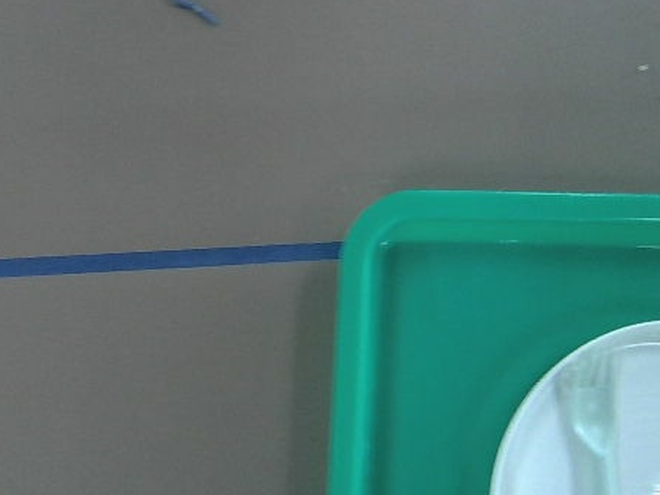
the spot at <461, 31> camera distance = 385 mm
the spot at <546, 72> depth from viewpoint = 389 mm
the spot at <161, 415> distance from lens = 357 mm
the spot at <609, 60> depth from viewpoint = 393 mm
the spot at <474, 54> camera distance = 385 mm
depth at the spot at <32, 336> = 352 mm
the spot at <128, 418> camera depth = 355 mm
